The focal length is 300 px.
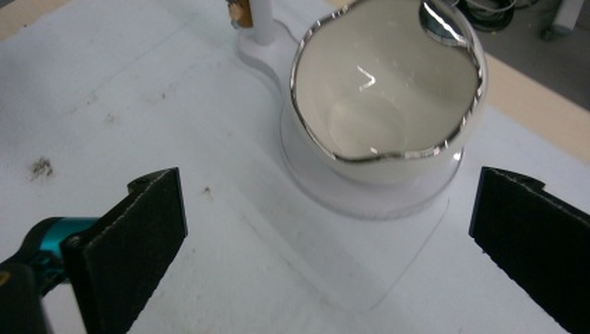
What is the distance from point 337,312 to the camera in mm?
227

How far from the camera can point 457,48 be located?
0.182 meters

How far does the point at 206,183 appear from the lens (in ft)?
0.877

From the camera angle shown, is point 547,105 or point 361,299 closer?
point 361,299

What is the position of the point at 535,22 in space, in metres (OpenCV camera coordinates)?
(0.956, -0.574, 1.190)

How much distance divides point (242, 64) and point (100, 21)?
0.180 metres

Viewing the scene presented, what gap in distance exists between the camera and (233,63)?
0.318 metres

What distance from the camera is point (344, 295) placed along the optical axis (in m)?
0.231

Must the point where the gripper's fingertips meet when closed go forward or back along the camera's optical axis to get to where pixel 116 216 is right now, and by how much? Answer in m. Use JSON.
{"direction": "back", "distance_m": 0.048}

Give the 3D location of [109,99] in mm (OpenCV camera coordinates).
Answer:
(-187, -69, 303)

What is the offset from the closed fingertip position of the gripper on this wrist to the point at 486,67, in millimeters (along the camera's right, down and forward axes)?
(106, -68, 67)

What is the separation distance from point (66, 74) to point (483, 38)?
135.7cm

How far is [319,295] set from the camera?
0.759ft

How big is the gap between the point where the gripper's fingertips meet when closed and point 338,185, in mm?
142

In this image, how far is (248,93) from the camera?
0.994 feet

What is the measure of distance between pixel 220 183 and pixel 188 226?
1.77 inches

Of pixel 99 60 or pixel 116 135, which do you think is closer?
pixel 116 135

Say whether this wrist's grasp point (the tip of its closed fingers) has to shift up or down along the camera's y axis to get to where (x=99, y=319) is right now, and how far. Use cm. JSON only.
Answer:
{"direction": "down", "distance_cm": 2.2}

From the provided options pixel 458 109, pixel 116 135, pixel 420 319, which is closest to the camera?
pixel 458 109

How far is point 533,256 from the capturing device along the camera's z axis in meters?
0.074

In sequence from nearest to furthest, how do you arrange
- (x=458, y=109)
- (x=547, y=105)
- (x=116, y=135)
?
(x=458, y=109), (x=116, y=135), (x=547, y=105)

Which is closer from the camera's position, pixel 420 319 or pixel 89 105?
pixel 420 319

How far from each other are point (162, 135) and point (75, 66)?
137 mm

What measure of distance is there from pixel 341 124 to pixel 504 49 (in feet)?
4.043

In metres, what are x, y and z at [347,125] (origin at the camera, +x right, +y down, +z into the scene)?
(0.047, -0.037, 0.269)

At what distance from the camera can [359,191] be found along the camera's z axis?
24.9 centimetres

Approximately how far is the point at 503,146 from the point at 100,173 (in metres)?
0.370
